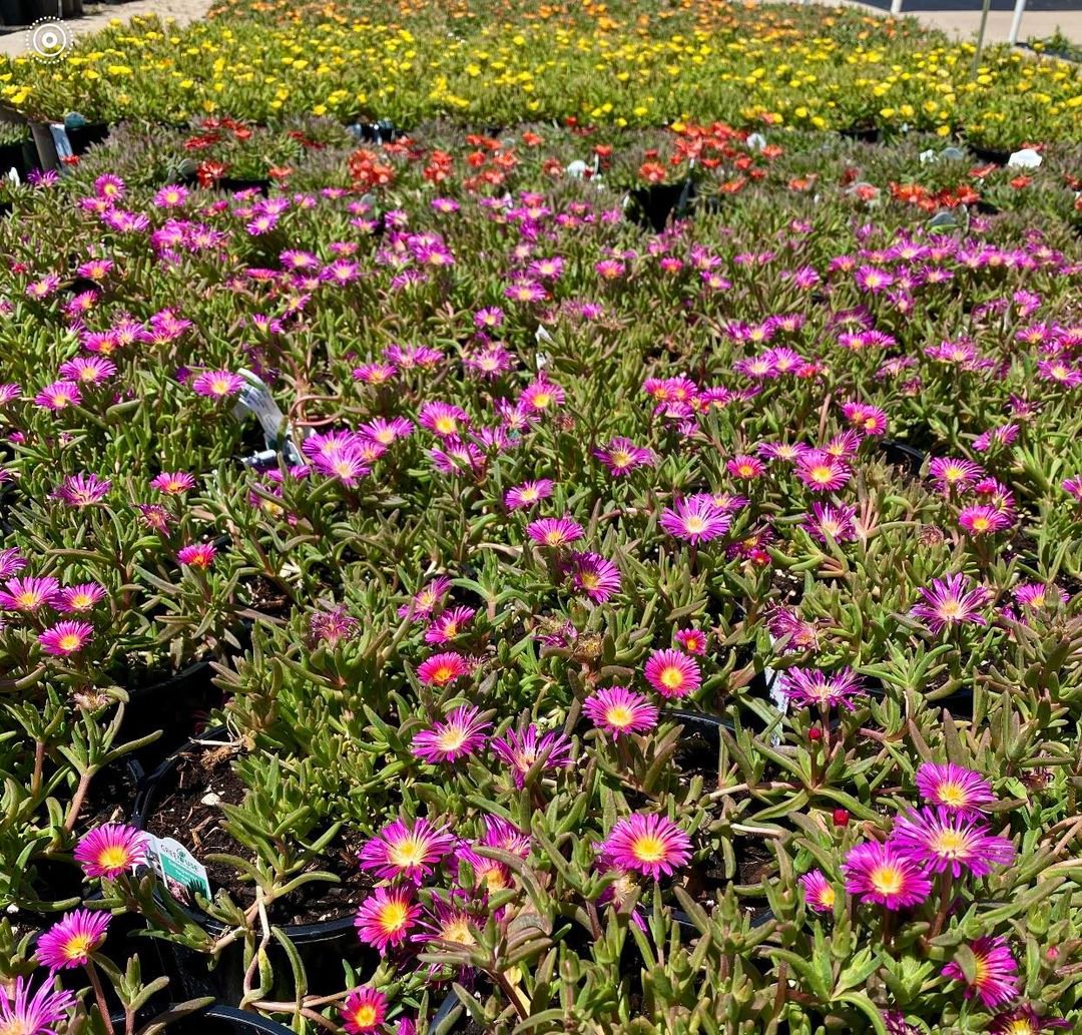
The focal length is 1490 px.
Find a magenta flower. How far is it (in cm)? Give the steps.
Location: (949, 843)
Opposite edges: (894, 829), (1013, 859)
Size in the image = sqrt((1013 - 894)**2 + (859 - 829)**2) = 123 px
Physical size ~ 5.1 cm
Distance from the camera = focal length * physical size / size in the image = 1490 * 5.1 / 123 = 61.8 cm
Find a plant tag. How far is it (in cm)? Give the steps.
Location: (265, 414)
Opposite edges: (239, 372), (297, 462)
Size in the image = sqrt((297 - 239)**2 + (462 - 372)**2) = 107 px
Physical size ~ 7.2 cm
Distance from the camera = focal length * physical size / size in the image = 1490 * 7.2 / 107 = 100.3 cm
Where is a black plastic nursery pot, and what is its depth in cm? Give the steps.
Location: (230, 964)
Opposite edges: (139, 787), (315, 994)
Size in the image = sqrt((315 - 139)**2 + (994 - 787)**2) = 272 px
Physical size ~ 12.8 cm
Distance from the camera = focal length * physical size / size in the image = 1490 * 12.8 / 272 = 70.1 cm
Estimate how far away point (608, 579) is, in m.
0.820
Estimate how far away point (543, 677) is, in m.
0.785
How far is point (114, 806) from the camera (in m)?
0.789
